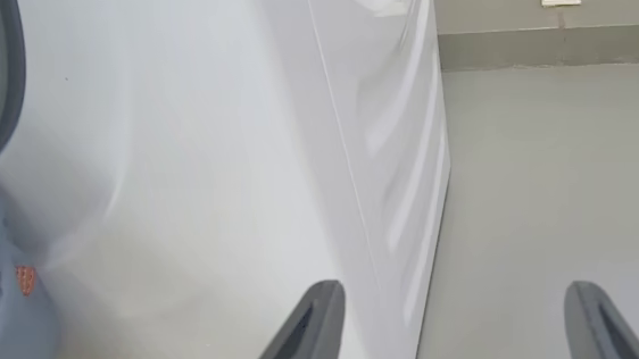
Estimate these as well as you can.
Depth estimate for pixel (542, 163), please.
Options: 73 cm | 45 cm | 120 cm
73 cm
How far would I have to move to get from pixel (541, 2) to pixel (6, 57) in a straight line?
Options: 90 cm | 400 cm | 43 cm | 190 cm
90 cm
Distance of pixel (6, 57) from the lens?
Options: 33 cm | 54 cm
33 cm
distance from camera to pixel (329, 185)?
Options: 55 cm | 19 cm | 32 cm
32 cm
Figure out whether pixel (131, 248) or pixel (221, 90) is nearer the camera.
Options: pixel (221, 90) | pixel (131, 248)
pixel (221, 90)
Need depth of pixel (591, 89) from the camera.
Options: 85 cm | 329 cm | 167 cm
85 cm
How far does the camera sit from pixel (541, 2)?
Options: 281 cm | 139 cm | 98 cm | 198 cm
98 cm
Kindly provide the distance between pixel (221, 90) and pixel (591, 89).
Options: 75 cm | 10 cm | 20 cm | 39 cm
75 cm
